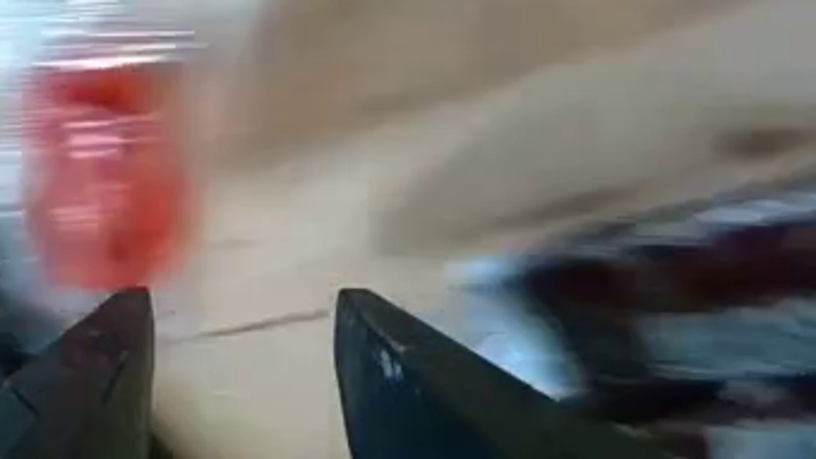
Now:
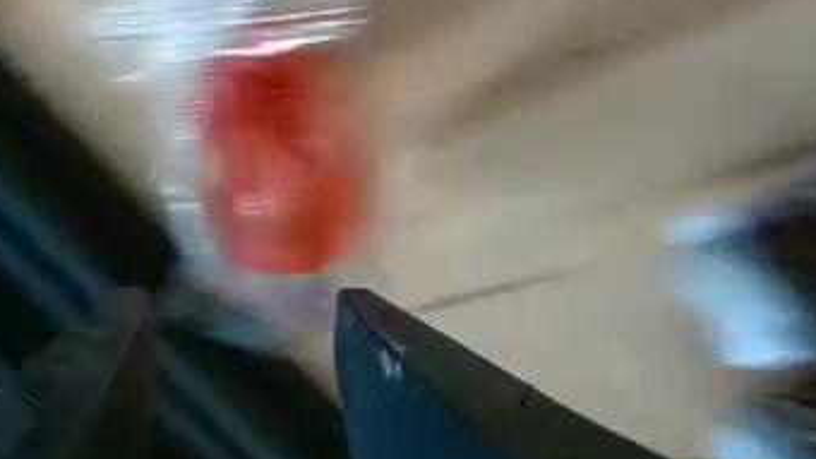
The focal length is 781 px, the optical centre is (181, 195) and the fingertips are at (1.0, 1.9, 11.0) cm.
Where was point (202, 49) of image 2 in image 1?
[31, 57]
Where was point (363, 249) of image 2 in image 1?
[186, 269]
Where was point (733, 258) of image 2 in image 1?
[506, 301]
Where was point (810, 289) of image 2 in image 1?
[566, 333]
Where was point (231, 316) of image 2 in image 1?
[44, 330]
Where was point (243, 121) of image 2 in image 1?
[70, 133]
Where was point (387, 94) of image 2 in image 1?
[216, 120]
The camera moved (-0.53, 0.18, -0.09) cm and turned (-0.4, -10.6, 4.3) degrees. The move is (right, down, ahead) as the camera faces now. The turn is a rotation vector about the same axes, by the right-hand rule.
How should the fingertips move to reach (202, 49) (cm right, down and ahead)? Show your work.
Same point in image 1: (31, 57)
Lens distortion: small
Without the rotation = (31, 57) rotated by (0.4, 10.6, -4.3) degrees = (167, 60)
Shift in x = 167 − 202 = -35 px
Pixels from centre = 167 − 181 = -14 px
Depth = (focal length × move right − pixels from centre × move ahead) ÷ shift = (781 × (-0.53) − (-14) × (-0.09)) ÷ (-35) = (-413.93 − 1.26) ÷ (-35) = -415.19 ÷ (-35) = 11.9 cm
Right of the camera = (x − centre x) × depth ÷ focal length = (202 − 181) × 11.9 ÷ 781 = 0.3 cm
Down from the camera = (y − centre y) × depth ÷ focal length = (49 − 195) × 11.9 ÷ 781 = -2.2 cm
From the fingertips = (right, down, depth) − fingertips = (0.3, -2.2, 11.9) − (1.0, 1.9, 11.0) = (-0.7, -4.1, 0.9) cm
Between the fingers? no
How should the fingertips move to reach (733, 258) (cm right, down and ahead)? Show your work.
Same point in image 1: (506, 301)
Lens distortion: small, but the parallax is too slight for a reliable depth
Depth by eye ≈ 9.6 cm
Right of the camera = (x − centre x) × depth ÷ focal length = (733 − 181) × 9.6 ÷ 781 = 6.8 cm
Down from the camera = (y − centre y) × depth ÷ focal length = (258 − 195) × 9.6 ÷ 781 = 0.8 cm
From the fingertips = (right, down, depth) − fingertips = (6.8, 0.8, 9.6) − (1.0, 1.9, 11.0) = (5.8, -1.1, -1.4) cm
Between the fingers? no
